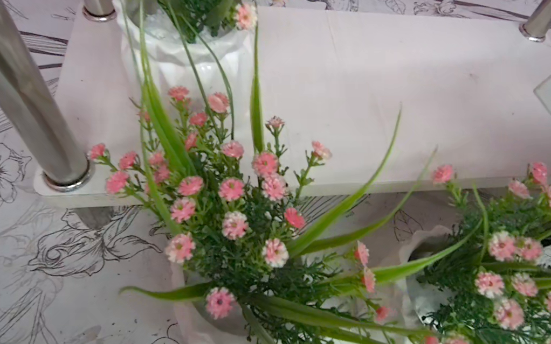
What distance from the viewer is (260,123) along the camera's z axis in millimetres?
181

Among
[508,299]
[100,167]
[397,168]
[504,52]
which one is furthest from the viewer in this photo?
[504,52]

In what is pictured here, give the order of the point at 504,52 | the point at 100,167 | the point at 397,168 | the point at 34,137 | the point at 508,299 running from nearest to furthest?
the point at 508,299 → the point at 34,137 → the point at 100,167 → the point at 397,168 → the point at 504,52

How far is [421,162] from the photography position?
286 millimetres

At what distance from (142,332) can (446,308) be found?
8.05 inches

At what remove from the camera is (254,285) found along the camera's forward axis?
6.36 inches

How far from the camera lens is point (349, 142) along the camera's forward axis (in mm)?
287

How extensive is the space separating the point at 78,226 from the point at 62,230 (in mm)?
11

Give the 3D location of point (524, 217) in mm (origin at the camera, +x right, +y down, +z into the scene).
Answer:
(116, 20, 161)

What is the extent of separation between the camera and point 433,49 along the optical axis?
36.4 centimetres

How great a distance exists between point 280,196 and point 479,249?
102 mm

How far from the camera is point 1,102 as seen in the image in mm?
187

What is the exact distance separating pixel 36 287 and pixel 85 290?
0.03 meters

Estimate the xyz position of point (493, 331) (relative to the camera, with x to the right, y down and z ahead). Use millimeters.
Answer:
(103, 71, 164)

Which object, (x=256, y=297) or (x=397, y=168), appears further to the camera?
(x=397, y=168)

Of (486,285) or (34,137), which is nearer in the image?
(486,285)

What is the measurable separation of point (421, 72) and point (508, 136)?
95 mm

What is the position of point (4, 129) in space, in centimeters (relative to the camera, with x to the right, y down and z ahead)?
(-23.7, -3.5, 33.8)

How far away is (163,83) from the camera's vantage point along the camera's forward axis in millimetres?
226

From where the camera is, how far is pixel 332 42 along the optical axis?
352 millimetres

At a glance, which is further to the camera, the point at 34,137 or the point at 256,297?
the point at 34,137

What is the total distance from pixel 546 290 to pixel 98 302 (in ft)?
0.91

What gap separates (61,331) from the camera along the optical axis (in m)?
0.26
